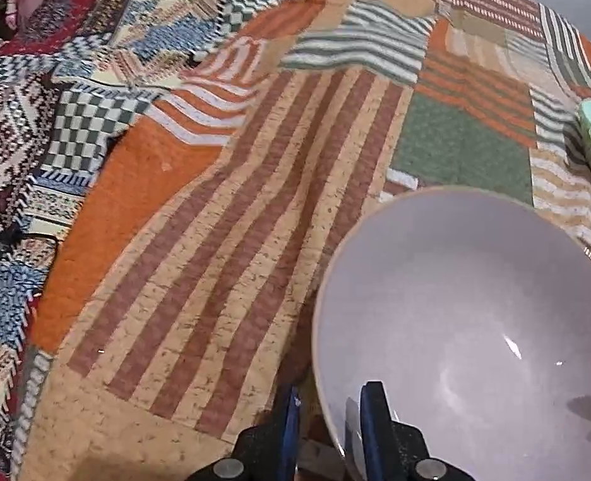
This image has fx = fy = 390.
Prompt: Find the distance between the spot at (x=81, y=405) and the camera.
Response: 14.1 cm

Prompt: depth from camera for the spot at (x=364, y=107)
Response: 26.4 cm

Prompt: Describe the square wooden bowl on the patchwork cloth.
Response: The bowl is actually round and looks like smooth, pale pinkish-grey plastic or ceramic, not square or wooden.

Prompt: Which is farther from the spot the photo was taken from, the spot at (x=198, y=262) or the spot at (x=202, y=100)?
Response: the spot at (x=202, y=100)

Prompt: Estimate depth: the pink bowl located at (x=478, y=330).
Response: 15.5 cm

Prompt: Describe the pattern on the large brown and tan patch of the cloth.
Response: It has alternating reddish-brown and tan stripes.

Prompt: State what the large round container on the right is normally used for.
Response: Holding or serving food

